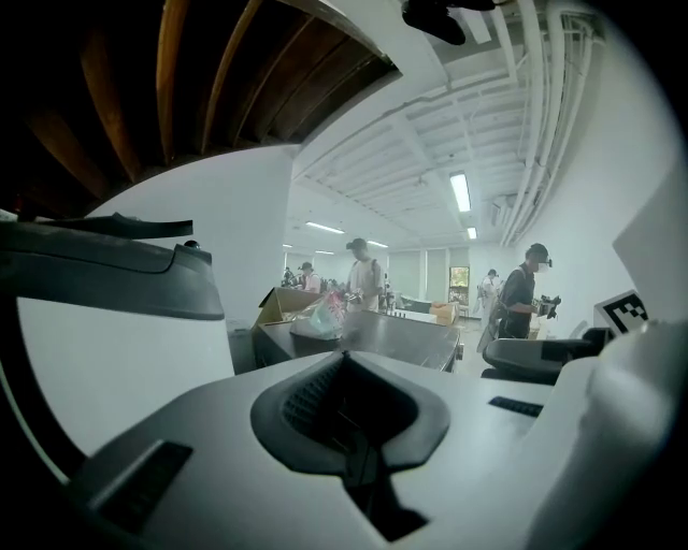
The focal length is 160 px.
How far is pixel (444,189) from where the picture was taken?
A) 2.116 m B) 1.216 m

A

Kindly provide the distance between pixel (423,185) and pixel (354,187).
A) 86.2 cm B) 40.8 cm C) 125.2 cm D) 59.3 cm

C

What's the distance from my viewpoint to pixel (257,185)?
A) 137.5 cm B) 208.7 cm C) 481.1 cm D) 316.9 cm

A

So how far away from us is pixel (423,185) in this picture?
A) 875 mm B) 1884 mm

B

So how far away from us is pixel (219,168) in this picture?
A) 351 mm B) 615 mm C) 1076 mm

C

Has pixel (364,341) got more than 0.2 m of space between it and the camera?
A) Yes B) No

A

